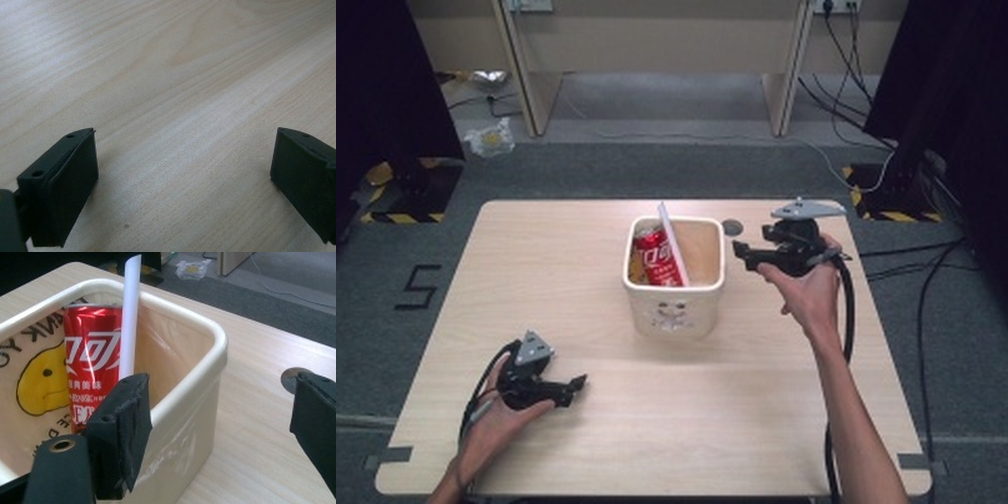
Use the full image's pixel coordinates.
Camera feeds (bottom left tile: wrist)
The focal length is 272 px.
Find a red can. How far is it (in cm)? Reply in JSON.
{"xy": [91, 363], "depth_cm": 21.6}
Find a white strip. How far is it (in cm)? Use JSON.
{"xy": [130, 309], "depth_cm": 21.6}
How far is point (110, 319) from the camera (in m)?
0.217
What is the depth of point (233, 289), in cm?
165.3
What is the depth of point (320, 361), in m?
0.368
